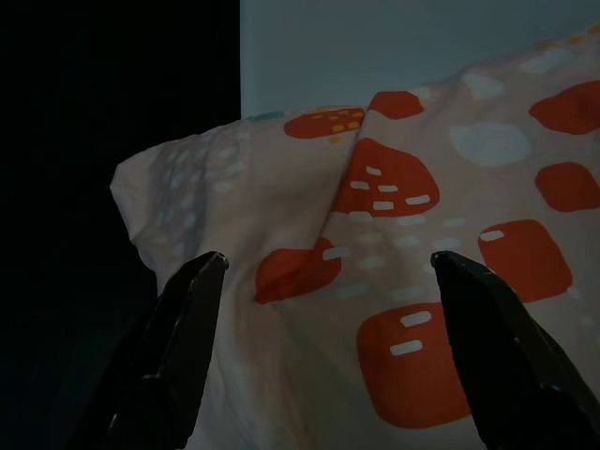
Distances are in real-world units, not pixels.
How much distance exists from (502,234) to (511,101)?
0.14m

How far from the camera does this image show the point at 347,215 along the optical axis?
25.2 centimetres

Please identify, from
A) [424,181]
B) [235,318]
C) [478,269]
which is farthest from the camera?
[424,181]

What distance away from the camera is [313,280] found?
22.8 centimetres

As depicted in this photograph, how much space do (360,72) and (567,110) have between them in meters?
0.19

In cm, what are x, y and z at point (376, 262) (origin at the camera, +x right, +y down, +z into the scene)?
(4.6, 2.4, 23.8)

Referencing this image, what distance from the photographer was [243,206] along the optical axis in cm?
26.4

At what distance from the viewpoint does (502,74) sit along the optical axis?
14.14 inches

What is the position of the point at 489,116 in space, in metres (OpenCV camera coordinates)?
(0.158, -0.090, 0.320)

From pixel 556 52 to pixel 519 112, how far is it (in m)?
0.10

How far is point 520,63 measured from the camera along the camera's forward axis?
36.7 centimetres

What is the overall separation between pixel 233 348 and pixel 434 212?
0.16 m

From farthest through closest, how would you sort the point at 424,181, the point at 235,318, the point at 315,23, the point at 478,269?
the point at 315,23
the point at 424,181
the point at 235,318
the point at 478,269

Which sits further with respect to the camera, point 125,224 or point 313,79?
point 313,79

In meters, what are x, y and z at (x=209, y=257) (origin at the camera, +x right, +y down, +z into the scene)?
(-0.025, 0.009, 0.103)

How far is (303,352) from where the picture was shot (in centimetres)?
21.5

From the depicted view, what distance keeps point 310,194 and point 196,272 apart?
0.596 feet

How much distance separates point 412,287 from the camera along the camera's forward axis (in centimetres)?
22.8

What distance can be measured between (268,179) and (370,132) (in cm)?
9.3

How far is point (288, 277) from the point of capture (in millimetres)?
226

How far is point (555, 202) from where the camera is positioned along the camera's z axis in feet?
0.88

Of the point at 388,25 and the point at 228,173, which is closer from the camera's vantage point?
the point at 228,173

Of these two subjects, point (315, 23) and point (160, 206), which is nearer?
point (160, 206)
